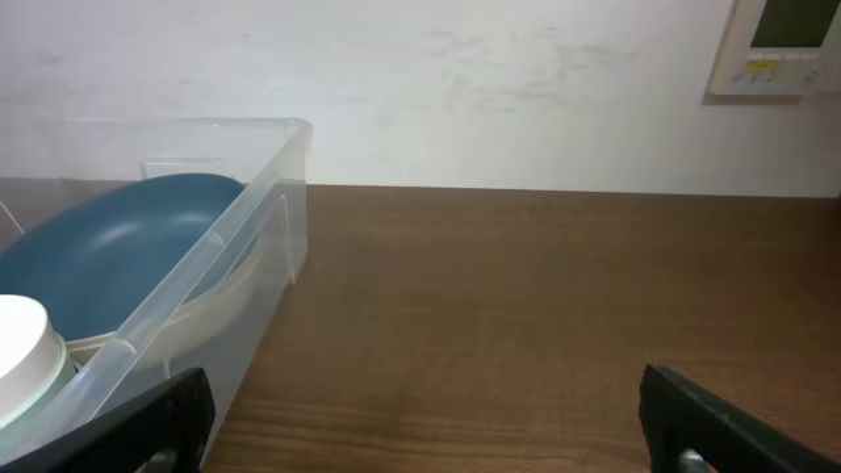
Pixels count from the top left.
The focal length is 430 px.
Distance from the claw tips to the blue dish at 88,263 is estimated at 15.9 inches.
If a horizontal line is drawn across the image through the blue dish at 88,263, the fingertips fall below it.
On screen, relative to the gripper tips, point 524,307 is higher.
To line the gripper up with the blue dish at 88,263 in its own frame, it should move 11.5 inches left and 4.2 inches down.
